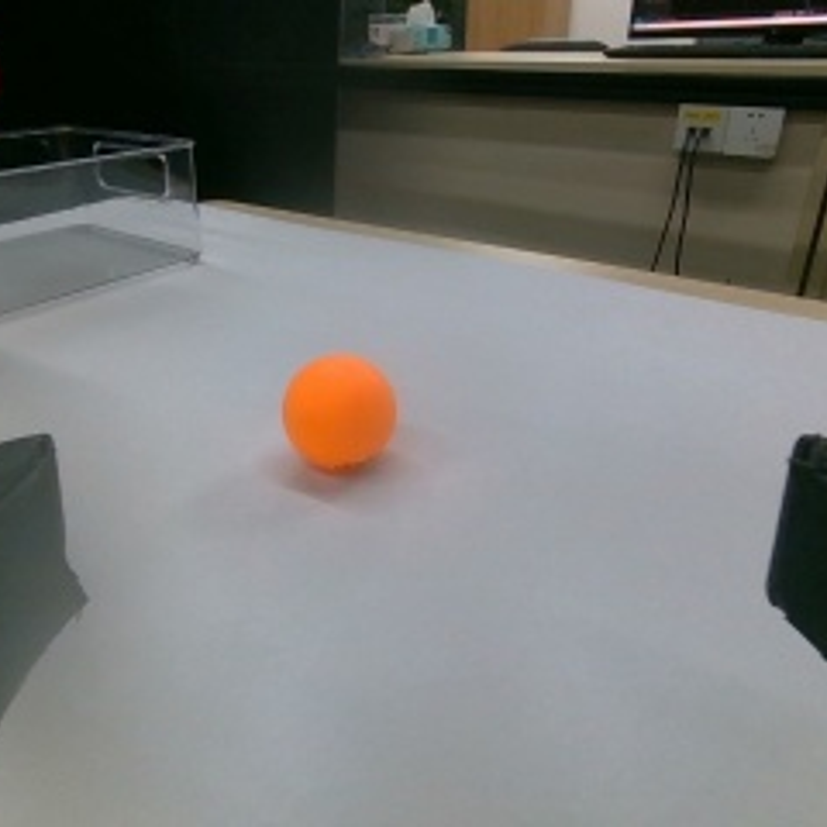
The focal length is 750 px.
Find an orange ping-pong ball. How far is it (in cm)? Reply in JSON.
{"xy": [339, 408], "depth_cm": 24.5}
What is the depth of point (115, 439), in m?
0.292
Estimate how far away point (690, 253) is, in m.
1.460
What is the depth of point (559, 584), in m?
0.212
